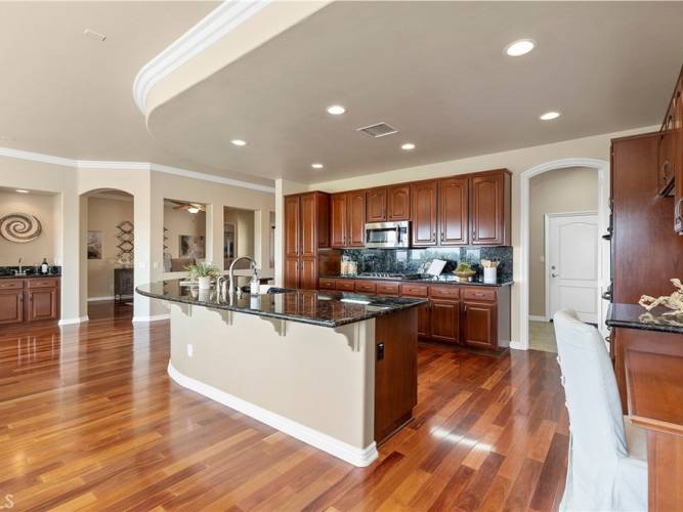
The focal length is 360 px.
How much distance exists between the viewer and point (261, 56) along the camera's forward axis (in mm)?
2340

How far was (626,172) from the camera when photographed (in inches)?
112

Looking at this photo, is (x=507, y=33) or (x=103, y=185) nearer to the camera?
(x=507, y=33)

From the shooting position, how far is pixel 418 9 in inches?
75.2

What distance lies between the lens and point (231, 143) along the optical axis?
430 cm

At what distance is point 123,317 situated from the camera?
6.81 metres

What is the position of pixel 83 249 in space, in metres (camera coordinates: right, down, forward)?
(-4.69, -0.12, 6.56)

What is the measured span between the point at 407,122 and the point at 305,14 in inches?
74.0

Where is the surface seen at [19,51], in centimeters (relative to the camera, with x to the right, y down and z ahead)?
(-251, -159, 281)

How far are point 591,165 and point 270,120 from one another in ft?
12.1

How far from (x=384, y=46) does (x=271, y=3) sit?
0.72m

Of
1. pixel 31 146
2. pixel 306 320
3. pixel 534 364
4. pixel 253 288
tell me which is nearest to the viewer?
pixel 306 320

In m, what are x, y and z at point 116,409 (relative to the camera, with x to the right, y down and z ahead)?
(-1.80, 1.22, 2.88)

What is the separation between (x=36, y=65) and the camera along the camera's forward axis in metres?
3.00

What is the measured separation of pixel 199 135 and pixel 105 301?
23.1 ft

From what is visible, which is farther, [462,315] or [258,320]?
[462,315]

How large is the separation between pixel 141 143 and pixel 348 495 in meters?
5.30

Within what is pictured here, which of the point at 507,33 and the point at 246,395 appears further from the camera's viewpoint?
the point at 246,395

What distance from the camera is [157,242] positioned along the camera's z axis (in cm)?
649

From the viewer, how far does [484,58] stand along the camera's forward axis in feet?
7.94

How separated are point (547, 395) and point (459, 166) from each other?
3211 mm

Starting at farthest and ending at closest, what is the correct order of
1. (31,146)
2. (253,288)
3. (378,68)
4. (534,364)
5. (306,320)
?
(31,146) → (534,364) → (253,288) → (378,68) → (306,320)

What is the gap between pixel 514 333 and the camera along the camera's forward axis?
4.69m
